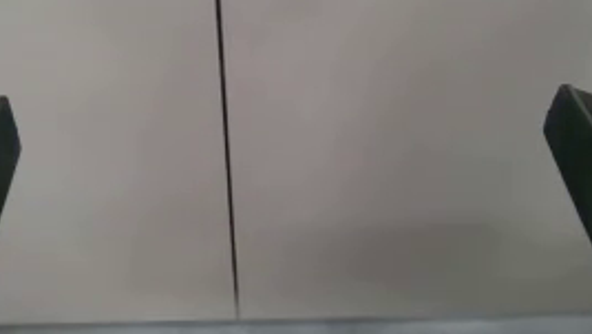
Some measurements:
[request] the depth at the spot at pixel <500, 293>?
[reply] Close to 0.66 metres.
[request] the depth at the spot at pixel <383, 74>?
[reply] Close to 0.43 metres.
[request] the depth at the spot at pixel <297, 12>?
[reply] Close to 0.38 metres.
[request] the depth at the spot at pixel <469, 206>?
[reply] Close to 0.55 metres.
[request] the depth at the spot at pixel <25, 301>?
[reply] Close to 0.62 metres.
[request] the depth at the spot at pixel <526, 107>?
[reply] Close to 0.46 metres.
